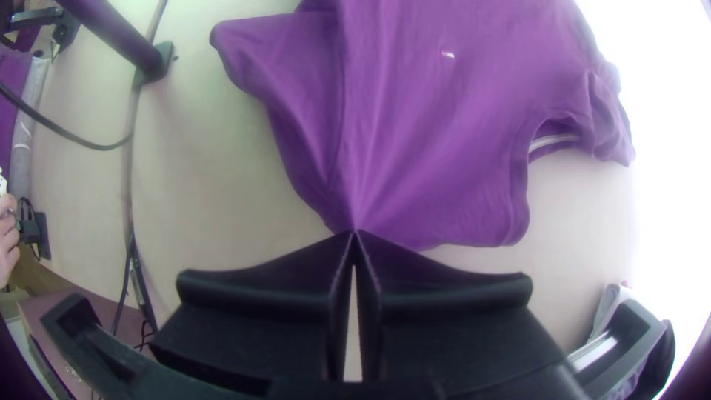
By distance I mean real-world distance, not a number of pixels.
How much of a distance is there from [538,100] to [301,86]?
0.195m

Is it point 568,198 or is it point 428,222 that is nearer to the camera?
point 428,222

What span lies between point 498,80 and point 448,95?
56 mm

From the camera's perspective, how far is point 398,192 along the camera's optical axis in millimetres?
138

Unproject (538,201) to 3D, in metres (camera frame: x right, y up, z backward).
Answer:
(0.180, -0.031, -0.204)

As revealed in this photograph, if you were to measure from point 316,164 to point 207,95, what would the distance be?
14.2 centimetres

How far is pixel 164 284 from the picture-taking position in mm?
165

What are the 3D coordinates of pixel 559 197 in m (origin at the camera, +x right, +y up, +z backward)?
(0.218, -0.030, -0.207)

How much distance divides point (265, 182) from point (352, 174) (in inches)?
3.50

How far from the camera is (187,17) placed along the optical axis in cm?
19.8

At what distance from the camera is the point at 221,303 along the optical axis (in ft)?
0.119

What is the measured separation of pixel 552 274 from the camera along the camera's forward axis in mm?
197

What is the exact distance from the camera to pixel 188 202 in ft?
0.583

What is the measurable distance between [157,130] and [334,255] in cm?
21.9

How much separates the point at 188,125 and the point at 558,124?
34.9 cm

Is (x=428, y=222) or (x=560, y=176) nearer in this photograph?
(x=428, y=222)

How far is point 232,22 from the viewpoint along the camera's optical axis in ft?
0.443

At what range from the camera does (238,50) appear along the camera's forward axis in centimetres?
13.2

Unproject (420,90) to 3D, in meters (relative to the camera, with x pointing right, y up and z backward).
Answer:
(0.040, 0.050, -0.151)

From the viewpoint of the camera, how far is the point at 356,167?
13.0 centimetres
